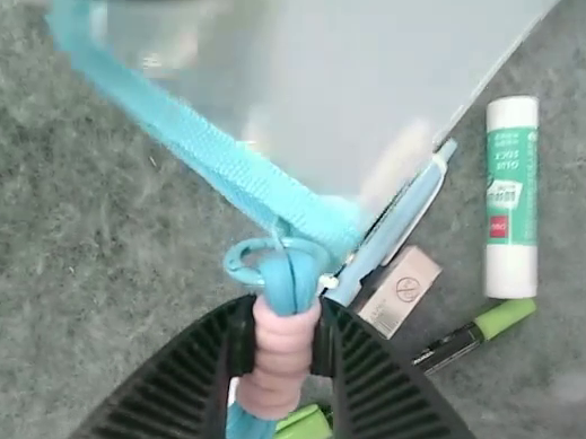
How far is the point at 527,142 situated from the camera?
208 mm

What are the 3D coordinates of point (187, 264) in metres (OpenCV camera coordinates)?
(-0.043, 0.019, 0.212)

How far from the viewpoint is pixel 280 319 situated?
0.410 feet

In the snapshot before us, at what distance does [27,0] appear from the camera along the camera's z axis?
21.3cm

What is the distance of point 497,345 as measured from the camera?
0.720ft

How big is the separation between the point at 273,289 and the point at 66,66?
0.482ft

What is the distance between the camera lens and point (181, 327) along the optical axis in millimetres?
210

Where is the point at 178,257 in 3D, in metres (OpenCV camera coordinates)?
(-0.047, 0.016, 0.212)

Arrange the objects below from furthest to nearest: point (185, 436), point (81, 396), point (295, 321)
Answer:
point (81, 396) → point (295, 321) → point (185, 436)

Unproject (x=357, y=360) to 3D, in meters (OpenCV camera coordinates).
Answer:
(0.014, 0.030, 0.108)

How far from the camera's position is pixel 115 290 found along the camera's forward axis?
8.25 inches

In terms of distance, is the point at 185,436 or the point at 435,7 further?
the point at 435,7

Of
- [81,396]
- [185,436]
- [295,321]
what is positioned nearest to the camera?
[185,436]

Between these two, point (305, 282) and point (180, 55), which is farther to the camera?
point (180, 55)

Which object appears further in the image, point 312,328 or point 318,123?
point 318,123

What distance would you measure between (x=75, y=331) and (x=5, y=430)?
0.152ft

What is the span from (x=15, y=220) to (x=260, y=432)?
0.136 metres

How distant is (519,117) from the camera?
209 mm

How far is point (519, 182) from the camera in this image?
0.207 m

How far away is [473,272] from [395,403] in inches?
5.59

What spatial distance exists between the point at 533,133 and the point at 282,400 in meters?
0.154

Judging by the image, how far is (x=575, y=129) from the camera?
22.9 centimetres

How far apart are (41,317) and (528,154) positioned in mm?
208
